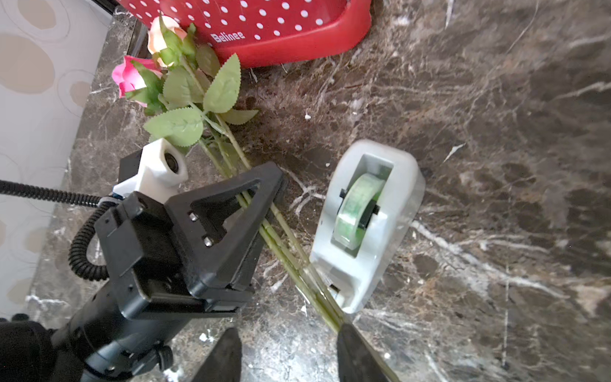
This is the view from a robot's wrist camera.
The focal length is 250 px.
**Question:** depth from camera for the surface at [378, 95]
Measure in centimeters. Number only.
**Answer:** 23.7

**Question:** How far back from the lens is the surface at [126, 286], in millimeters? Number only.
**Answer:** 113

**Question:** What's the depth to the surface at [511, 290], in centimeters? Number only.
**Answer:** 17.0

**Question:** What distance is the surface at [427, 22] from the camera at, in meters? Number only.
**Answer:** 0.232

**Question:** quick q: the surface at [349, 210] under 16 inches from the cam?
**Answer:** yes

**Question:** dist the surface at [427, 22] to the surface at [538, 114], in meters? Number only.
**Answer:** 0.114

